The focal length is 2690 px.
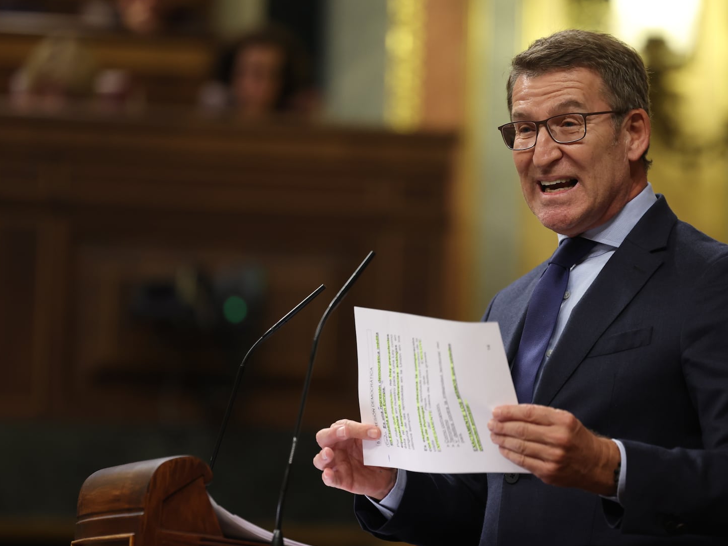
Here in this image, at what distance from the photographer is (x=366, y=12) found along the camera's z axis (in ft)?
49.9

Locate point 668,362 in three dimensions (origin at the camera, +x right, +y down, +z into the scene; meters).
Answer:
(0.41, 0.12, 3.64)

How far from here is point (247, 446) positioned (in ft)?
33.5

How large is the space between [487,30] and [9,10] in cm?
348

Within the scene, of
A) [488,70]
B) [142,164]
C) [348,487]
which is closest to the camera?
[348,487]

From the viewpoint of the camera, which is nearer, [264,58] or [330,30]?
[264,58]

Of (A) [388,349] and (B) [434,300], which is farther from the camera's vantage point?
(B) [434,300]

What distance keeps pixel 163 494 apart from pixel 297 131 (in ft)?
24.8

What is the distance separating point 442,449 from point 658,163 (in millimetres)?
9484

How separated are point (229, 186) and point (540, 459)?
304 inches

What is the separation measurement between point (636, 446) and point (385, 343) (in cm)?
37

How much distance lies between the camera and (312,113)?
38.4 ft

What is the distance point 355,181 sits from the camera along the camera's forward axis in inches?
429

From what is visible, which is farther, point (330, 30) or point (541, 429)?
point (330, 30)

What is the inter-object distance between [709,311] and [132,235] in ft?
23.2

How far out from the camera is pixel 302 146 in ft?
35.6

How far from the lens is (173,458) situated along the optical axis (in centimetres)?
346

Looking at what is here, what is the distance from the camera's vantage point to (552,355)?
3.79m

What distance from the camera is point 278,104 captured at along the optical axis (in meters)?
11.5

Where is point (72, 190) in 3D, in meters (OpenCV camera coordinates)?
(-1.15, -0.33, 10.59)

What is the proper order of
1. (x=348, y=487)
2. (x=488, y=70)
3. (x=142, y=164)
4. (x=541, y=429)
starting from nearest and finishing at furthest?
(x=541, y=429)
(x=348, y=487)
(x=142, y=164)
(x=488, y=70)

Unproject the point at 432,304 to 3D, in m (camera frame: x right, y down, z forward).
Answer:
(0.27, 0.12, 10.74)

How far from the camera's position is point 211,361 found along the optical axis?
33.7 feet
